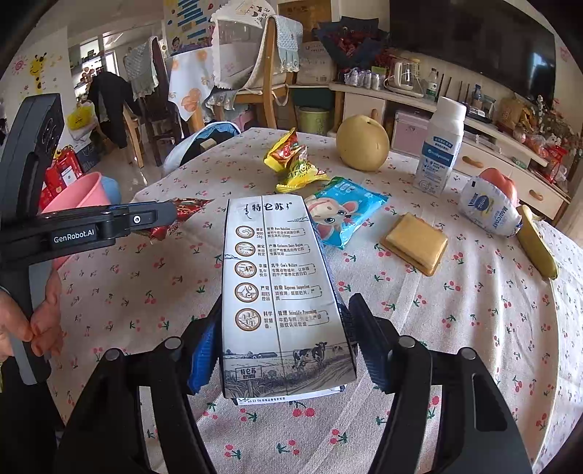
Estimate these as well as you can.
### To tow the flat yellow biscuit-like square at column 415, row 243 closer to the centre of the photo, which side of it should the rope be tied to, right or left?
left

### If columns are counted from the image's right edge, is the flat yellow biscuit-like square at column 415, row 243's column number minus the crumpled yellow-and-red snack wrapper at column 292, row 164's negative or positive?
negative

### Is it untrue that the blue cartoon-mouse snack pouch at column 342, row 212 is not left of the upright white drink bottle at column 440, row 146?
yes

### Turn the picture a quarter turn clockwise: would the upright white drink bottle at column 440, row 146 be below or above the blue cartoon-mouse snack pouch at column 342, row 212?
below

